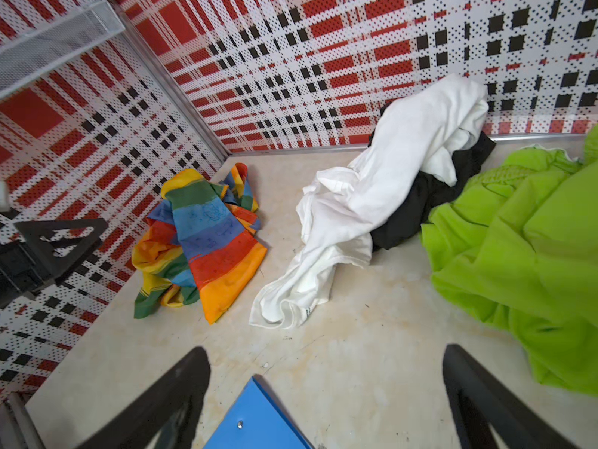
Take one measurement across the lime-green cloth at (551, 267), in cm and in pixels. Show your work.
Actual size ≈ 26.1 cm
Opposite edges: (551, 149), (551, 385)
Size in pixels = 385 - 149 = 236 px
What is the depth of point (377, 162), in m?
0.389
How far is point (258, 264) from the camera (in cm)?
49.0
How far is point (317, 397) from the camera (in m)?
0.319
